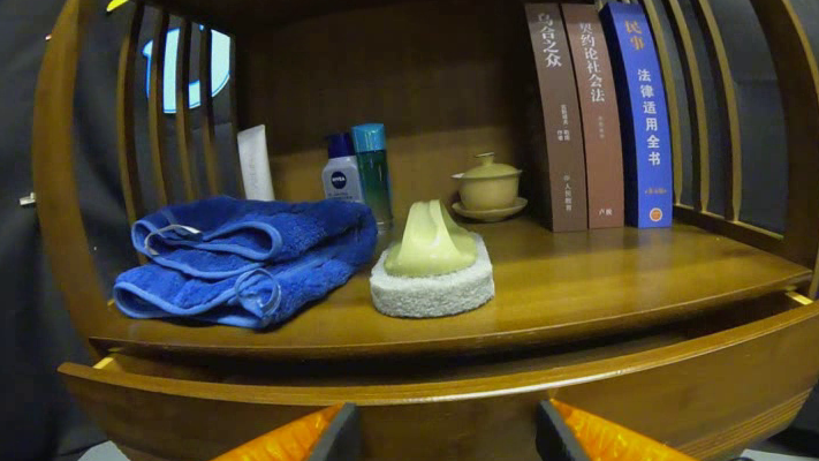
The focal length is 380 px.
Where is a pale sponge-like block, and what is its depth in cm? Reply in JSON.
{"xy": [435, 295], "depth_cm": 19.5}
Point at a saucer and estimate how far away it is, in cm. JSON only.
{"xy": [498, 214], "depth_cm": 40.4}
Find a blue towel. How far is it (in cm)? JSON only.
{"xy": [251, 258], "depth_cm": 22.1}
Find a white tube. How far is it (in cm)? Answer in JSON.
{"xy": [251, 137], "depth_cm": 38.9}
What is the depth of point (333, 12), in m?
0.403
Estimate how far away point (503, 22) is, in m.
0.417
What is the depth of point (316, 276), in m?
0.235
